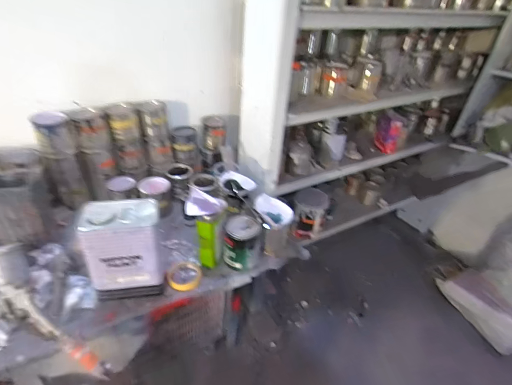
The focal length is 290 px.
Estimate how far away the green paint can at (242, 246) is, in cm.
88.9
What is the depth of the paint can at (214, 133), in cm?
119.7
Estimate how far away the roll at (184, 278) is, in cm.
84.6
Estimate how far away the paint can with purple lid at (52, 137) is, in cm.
94.8
